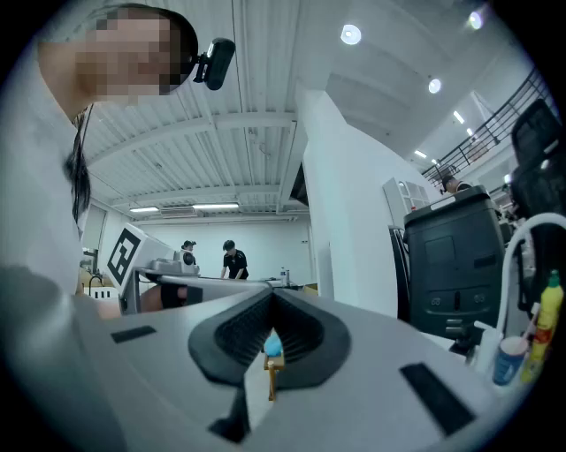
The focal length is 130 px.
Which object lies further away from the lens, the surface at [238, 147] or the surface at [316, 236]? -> surface at [238, 147]
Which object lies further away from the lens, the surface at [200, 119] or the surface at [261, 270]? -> surface at [261, 270]
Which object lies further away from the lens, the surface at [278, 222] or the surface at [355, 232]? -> surface at [278, 222]
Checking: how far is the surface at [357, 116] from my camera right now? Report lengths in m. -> 2.87
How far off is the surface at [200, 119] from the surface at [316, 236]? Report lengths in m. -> 2.06
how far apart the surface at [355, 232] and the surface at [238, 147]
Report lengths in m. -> 2.10
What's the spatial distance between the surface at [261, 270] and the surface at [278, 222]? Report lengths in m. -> 1.54
